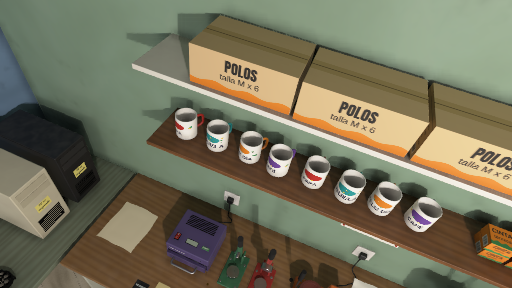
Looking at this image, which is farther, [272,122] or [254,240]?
[254,240]

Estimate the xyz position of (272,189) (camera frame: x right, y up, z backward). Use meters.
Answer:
(0.057, -0.157, -1.063)

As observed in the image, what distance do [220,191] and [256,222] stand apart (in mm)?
268

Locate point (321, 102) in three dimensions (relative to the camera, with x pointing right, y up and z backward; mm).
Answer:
(161, 102, -758)

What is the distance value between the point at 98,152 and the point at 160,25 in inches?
42.35

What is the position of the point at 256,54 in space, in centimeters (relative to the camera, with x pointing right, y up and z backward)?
(0.1, 23.1, -79.4)

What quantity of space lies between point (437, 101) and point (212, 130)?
2.405 feet

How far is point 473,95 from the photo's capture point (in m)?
0.80

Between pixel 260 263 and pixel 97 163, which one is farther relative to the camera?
pixel 97 163

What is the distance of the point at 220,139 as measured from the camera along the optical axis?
1.10m

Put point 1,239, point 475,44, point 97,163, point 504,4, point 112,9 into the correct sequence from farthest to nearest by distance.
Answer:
point 97,163 > point 1,239 > point 112,9 > point 475,44 > point 504,4

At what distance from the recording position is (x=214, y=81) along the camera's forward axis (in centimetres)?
84.6

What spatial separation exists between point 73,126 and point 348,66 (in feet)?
5.11

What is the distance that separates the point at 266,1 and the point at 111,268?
1316 mm

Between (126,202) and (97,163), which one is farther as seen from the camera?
(97,163)

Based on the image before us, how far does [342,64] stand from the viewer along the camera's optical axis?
0.82m

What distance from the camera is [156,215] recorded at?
1.62 metres

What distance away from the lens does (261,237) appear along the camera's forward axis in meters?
1.62

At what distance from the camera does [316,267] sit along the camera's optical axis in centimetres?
154.5

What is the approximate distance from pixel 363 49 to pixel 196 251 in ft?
3.59

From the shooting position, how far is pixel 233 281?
1.44 metres

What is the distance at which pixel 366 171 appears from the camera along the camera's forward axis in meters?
1.13

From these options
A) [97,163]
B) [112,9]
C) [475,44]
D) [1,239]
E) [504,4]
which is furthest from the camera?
[97,163]
